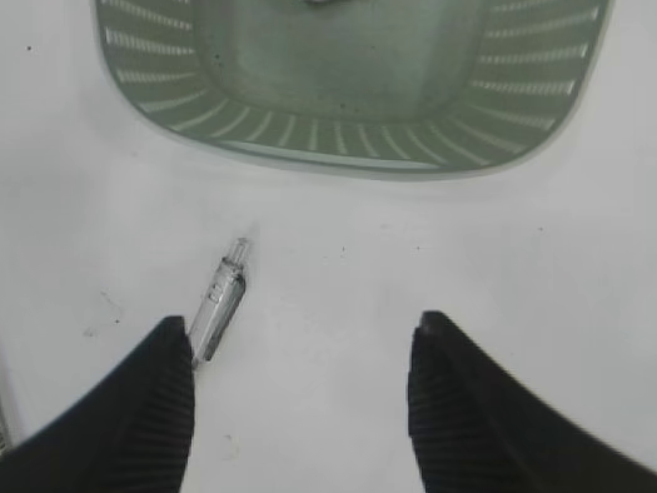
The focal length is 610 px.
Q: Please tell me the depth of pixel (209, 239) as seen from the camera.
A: 28.1 cm
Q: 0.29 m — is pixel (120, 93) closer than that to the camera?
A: yes
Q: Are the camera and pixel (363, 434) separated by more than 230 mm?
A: yes
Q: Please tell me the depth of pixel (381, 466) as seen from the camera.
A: 30.6 cm
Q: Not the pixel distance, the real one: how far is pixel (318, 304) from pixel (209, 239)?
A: 5.9 cm
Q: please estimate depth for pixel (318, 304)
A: 28.9 cm
